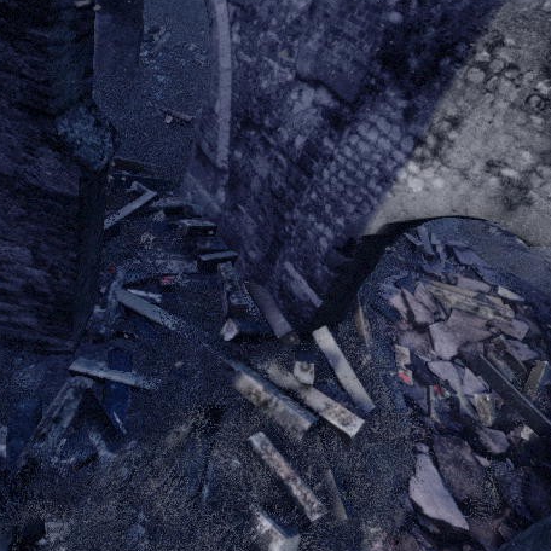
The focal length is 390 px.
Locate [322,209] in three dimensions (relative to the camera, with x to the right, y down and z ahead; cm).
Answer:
(52, -72, 409)

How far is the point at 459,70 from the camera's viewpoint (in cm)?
274

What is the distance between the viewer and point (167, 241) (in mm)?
5611

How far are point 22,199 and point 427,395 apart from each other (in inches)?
197

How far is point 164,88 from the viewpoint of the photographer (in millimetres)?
10156

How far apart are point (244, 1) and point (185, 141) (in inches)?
150

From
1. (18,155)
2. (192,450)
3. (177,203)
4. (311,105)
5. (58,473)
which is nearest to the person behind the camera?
(18,155)

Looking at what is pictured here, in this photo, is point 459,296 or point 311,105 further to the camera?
point 459,296

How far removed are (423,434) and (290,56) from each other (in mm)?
4715

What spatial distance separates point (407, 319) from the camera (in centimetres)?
632

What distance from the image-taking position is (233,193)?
5407mm

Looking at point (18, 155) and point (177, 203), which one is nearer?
point (18, 155)

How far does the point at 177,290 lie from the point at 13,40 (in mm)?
3094

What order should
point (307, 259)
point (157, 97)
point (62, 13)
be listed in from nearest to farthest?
1. point (62, 13)
2. point (307, 259)
3. point (157, 97)

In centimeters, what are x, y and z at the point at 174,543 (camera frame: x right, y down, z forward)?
(-72, 196, 308)

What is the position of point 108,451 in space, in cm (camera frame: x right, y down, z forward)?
(-135, 143, 345)

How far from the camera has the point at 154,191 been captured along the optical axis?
21.1 ft

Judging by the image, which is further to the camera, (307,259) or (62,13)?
(307,259)

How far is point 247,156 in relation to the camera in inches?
197

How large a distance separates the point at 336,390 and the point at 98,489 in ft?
7.82

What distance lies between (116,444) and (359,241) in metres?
2.81

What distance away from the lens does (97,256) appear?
3.89 m

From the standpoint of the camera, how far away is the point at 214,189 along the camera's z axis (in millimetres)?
5750
